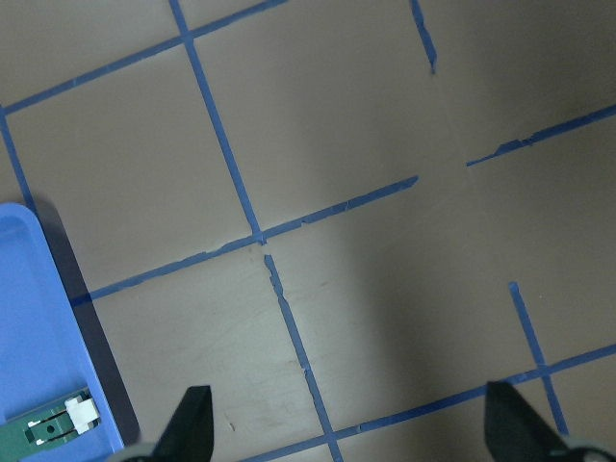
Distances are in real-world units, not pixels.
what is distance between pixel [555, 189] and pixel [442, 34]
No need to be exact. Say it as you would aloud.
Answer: Two hundred three millimetres.
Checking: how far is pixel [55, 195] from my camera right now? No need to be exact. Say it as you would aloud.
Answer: Five hundred fourteen millimetres.
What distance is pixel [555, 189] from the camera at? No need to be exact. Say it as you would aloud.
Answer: Four hundred seventy millimetres.
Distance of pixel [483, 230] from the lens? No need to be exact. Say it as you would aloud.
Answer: Four hundred seventy-seven millimetres.
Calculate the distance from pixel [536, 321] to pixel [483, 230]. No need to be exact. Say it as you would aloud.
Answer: One hundred thirteen millimetres.
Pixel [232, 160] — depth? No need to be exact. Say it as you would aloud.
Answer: Four hundred ninety-seven millimetres.
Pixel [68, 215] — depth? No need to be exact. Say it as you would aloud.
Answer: Five hundred fourteen millimetres.
